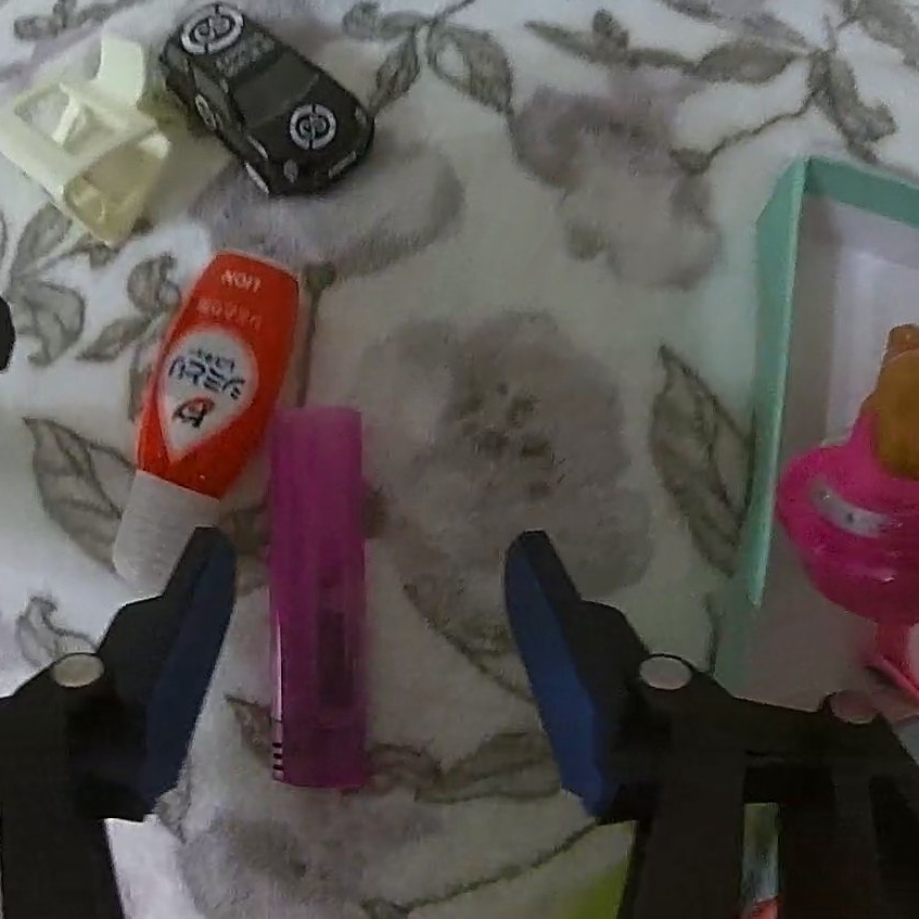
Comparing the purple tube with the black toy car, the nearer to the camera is the purple tube.
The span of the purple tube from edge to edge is 1.9cm.
